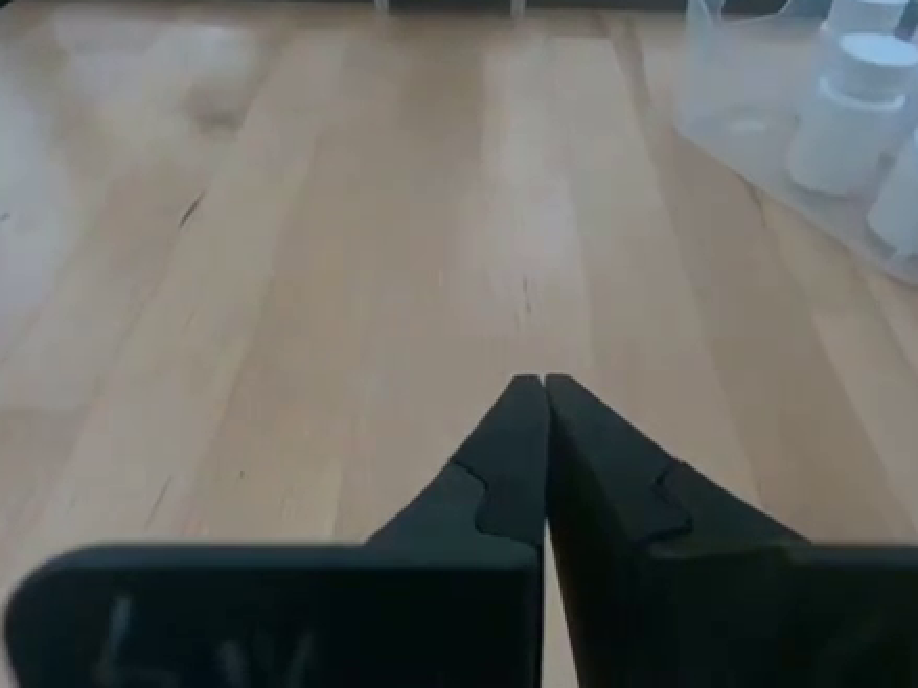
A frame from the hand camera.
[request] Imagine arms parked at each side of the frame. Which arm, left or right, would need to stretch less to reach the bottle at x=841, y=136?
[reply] Right
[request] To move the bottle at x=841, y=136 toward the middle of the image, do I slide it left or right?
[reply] Left
